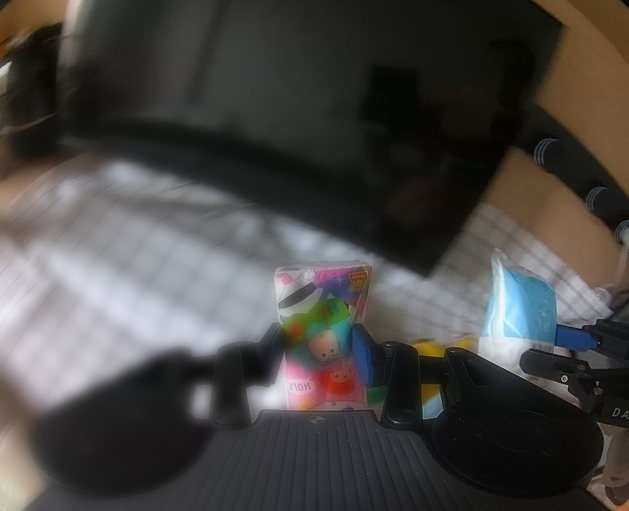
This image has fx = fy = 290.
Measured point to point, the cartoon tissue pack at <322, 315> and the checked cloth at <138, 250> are 33 cm apart.
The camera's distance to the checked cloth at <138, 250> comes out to 35 cm.
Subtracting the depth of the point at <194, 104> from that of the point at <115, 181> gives 11 cm.
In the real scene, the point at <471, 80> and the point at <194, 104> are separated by 35 cm, point to point.
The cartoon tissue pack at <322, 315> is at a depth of 14 cm.
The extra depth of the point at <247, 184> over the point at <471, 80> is 15 cm.
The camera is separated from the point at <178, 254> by 36 cm.
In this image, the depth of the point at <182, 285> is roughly 34 cm.
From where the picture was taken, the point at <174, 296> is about 33 cm away.
